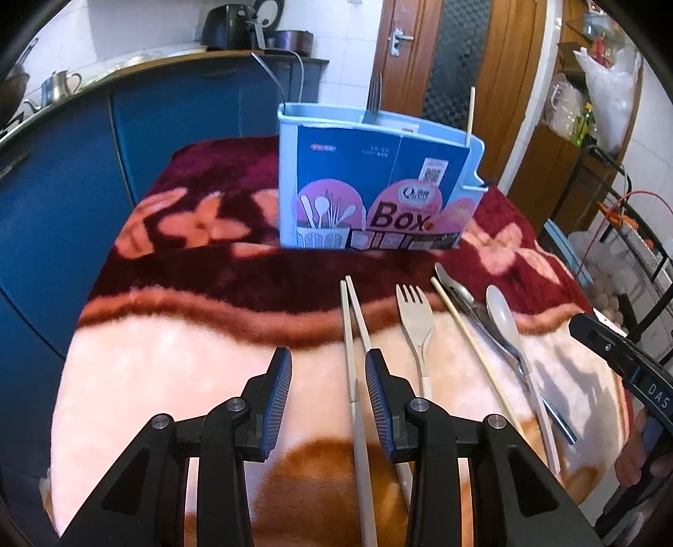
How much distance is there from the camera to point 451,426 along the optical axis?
0.065 meters

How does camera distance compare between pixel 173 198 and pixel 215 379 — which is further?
pixel 173 198

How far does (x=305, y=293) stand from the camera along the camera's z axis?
0.612 feet

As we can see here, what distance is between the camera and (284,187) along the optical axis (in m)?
0.179

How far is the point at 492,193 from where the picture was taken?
0.363m

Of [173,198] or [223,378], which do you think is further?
[173,198]

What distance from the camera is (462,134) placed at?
0.206 metres

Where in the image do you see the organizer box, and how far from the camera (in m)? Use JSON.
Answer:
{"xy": [370, 185], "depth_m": 0.172}

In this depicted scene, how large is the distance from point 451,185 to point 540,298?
166 millimetres

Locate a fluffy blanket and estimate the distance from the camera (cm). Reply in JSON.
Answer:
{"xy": [168, 358], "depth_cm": 14.0}

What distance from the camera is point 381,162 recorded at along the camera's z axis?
157 mm

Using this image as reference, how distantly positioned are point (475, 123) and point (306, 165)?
145.5 cm

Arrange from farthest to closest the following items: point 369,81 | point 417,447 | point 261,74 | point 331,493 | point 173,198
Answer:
point 369,81 → point 261,74 → point 173,198 → point 331,493 → point 417,447

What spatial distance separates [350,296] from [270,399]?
11.4 cm

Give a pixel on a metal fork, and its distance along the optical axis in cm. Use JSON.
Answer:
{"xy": [373, 99], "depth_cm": 16.8}

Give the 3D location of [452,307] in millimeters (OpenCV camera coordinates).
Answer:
(95, 15, 186)

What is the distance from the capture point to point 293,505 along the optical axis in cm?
9.8

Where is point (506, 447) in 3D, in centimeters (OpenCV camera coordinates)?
(5.1, 4.7, 5.2)

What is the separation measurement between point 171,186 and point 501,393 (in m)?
0.414

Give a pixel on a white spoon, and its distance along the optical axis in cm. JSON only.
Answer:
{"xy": [503, 312], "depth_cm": 17.9}

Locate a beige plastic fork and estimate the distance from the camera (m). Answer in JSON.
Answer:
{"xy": [417, 324], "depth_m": 0.173}

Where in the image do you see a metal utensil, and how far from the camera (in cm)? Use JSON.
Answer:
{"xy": [452, 282], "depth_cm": 20.7}

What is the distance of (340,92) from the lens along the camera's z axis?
1178mm
